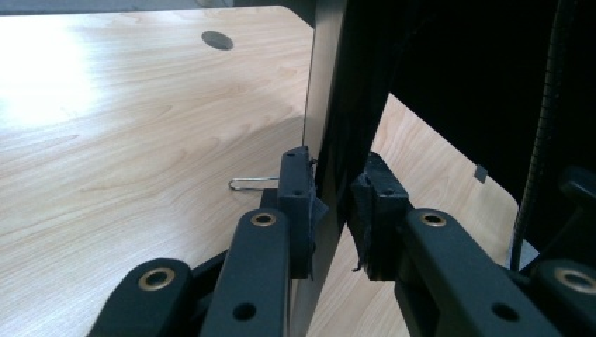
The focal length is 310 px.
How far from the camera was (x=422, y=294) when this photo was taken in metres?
0.07

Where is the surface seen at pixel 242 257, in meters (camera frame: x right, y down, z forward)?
(-0.011, 0.018, 0.063)

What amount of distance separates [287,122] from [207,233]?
0.19m

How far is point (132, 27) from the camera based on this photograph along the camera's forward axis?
406mm

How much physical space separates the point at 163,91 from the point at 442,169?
16.48 inches

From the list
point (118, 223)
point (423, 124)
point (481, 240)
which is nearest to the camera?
point (118, 223)

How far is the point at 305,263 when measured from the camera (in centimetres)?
8.3

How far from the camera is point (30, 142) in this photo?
25.6cm

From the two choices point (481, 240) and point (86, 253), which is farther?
point (481, 240)

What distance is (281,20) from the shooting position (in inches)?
23.56

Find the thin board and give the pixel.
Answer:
(324,84)

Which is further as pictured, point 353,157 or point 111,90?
point 111,90

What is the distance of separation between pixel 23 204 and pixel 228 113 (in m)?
0.21

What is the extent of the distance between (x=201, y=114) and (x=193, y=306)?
31.9 cm

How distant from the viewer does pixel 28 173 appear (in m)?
0.24

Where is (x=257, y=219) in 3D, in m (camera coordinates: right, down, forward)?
(-0.010, 0.013, 0.077)

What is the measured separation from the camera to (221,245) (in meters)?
0.27

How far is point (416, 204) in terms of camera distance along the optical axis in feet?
1.33
